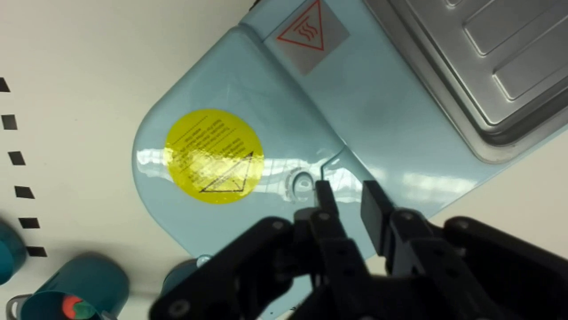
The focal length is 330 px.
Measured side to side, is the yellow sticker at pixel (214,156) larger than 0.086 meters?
No

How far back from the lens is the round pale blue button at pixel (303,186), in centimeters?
21.4 centimeters

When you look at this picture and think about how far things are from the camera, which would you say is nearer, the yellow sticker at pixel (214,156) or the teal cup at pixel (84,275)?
The yellow sticker

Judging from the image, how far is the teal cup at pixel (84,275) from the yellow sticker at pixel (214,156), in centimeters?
39.1 centimeters

